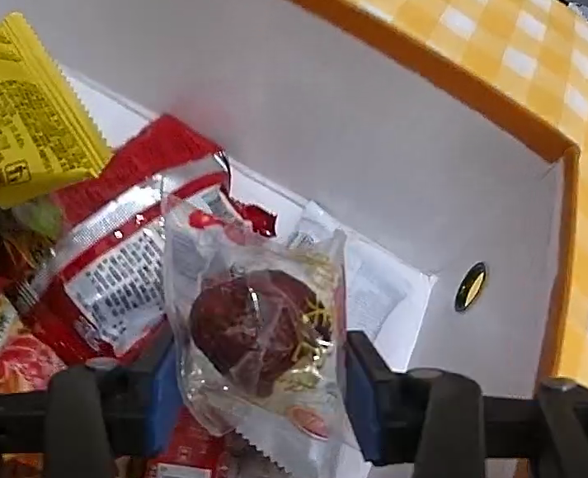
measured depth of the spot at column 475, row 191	0.256 m
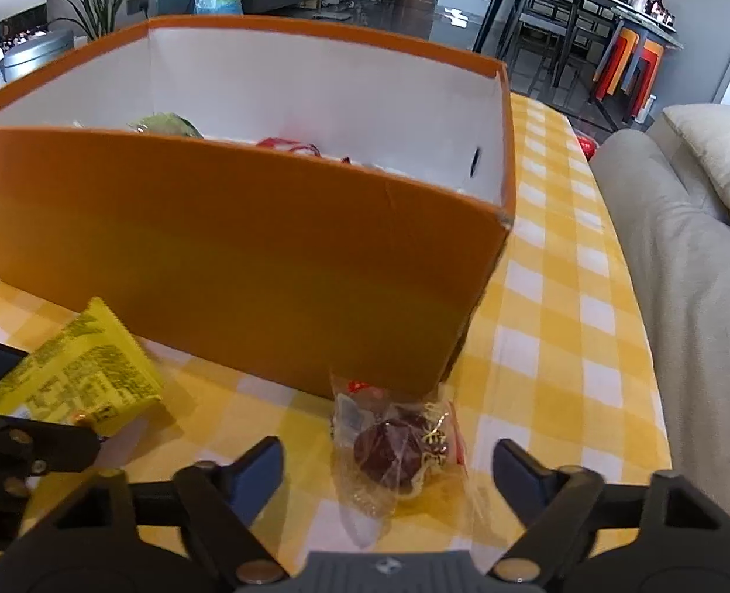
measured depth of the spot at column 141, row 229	0.153 m
